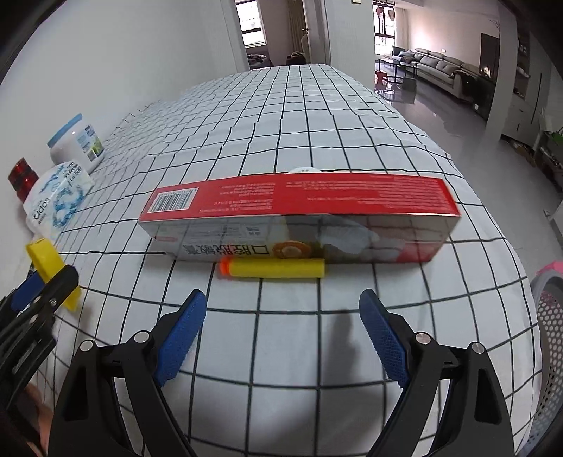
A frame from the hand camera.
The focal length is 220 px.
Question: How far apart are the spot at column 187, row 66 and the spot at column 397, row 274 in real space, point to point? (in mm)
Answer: 1669 mm.

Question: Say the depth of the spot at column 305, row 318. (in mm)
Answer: 127 mm.

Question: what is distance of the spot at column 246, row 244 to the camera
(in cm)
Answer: 13.5 cm.

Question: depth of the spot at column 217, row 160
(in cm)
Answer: 24.9 cm.

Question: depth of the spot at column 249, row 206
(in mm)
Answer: 116 mm.

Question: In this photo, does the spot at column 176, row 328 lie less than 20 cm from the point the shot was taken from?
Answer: Yep.

